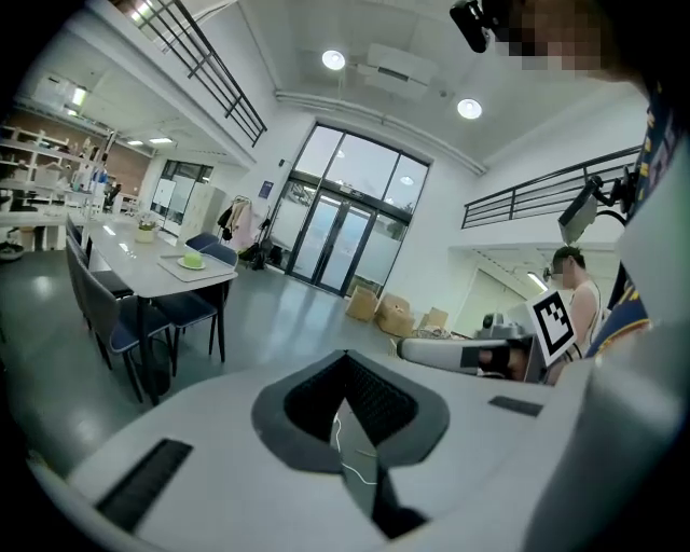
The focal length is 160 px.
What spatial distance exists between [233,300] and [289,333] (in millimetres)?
951

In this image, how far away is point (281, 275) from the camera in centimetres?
414.3

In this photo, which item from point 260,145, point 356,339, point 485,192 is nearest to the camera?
point 356,339

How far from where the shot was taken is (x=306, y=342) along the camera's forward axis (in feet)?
6.238

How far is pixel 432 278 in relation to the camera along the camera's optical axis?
4022 millimetres

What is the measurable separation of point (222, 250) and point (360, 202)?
378.0 cm

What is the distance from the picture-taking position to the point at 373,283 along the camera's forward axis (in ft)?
14.240

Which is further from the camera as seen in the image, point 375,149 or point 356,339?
point 375,149

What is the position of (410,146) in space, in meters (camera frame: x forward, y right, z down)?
(3.568, 1.792, -3.475)

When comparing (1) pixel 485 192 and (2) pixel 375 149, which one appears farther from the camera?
(2) pixel 375 149

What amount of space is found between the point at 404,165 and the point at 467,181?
75.03 inches

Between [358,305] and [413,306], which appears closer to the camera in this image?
[358,305]

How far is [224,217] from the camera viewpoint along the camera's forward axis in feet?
11.111

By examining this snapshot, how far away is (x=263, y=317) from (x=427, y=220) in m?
4.244

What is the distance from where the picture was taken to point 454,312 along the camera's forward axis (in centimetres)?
413.7

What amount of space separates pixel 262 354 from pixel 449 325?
4810mm

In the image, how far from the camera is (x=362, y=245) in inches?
166.87

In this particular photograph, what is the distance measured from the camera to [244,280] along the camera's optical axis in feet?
9.160

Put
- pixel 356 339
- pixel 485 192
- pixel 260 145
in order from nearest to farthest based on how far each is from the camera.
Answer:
pixel 356 339
pixel 485 192
pixel 260 145

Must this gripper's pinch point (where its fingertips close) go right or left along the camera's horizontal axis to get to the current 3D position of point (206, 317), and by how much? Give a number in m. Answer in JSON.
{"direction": "left", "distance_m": 0.896}

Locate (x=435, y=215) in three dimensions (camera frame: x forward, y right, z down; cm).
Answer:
(386.1, 241.1, -157.4)

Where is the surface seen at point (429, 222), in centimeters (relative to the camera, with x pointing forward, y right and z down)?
(388.7, 224.3, -135.8)

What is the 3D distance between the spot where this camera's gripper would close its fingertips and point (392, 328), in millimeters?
3338

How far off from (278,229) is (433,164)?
464.9 cm

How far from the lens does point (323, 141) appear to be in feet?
12.910

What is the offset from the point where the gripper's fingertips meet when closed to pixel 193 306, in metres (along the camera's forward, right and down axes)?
(0.731, -0.997, 0.160)

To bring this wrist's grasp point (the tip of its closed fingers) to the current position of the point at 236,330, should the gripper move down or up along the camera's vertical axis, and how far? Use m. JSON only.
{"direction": "down", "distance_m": 0.543}
